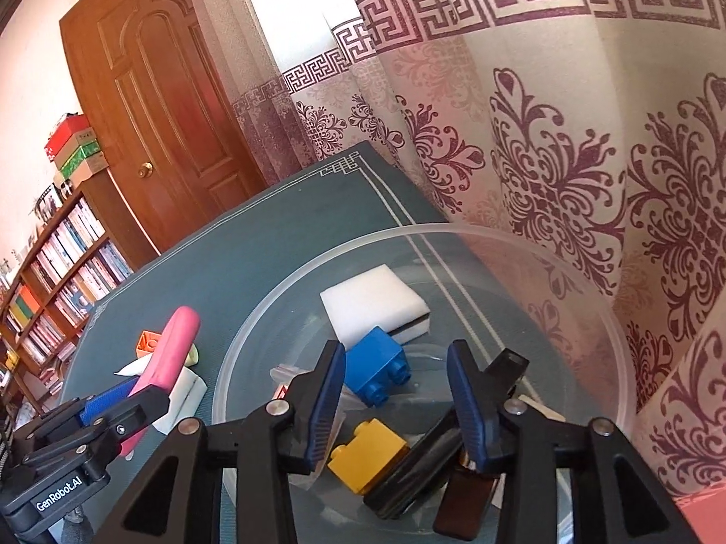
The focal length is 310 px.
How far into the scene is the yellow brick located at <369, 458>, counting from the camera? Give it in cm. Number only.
11.2
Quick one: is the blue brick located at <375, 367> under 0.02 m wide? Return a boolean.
False
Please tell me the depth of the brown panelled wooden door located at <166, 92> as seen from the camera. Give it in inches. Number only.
34.6
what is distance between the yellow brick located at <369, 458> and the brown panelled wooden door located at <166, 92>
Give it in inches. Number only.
59.2
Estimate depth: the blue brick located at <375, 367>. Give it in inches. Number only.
5.4
